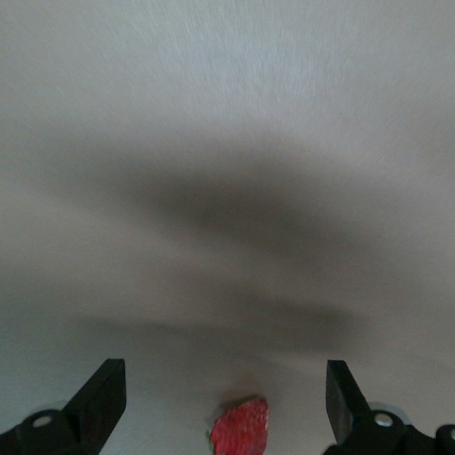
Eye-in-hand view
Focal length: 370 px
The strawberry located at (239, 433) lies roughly 5.2 centimetres from the fingertips.
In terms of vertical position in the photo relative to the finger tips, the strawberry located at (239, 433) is further down.
